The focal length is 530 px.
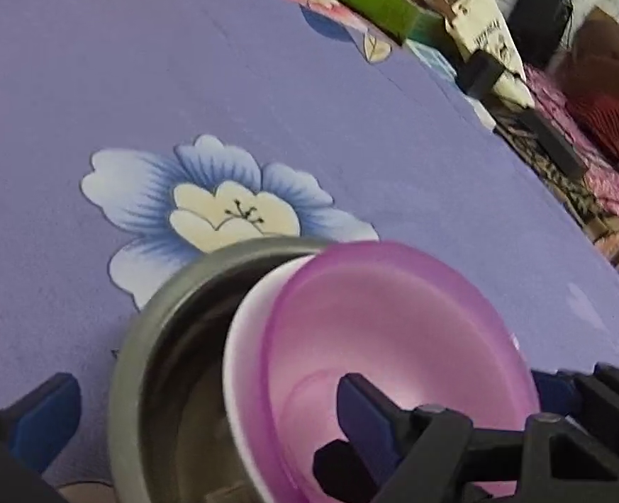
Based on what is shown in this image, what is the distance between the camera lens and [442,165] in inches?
14.84

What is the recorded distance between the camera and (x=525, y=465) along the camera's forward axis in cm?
7.9

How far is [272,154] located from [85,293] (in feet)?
0.479

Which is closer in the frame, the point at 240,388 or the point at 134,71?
the point at 240,388

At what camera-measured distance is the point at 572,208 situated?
68.0 centimetres

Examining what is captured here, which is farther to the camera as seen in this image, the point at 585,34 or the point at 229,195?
the point at 585,34

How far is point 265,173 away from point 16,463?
0.735 ft

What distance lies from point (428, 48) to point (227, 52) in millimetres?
521

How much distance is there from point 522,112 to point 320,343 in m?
0.807

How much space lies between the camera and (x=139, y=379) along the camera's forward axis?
0.126 m

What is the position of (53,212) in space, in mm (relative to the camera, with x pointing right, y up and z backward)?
(-105, 17, -200)

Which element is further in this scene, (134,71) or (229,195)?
(134,71)

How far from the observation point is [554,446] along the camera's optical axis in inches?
3.49

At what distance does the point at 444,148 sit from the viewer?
15.81 inches

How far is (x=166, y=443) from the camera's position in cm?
14.4

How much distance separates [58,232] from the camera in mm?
195

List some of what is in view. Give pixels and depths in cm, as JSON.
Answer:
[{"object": "white bowl", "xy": [242, 351], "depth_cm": 12.6}, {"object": "steel bowl", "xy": [164, 365], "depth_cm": 14.5}, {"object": "translucent purple bowl", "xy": [398, 329], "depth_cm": 17.1}]

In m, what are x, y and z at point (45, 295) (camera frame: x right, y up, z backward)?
(-0.094, -0.016, -0.173)
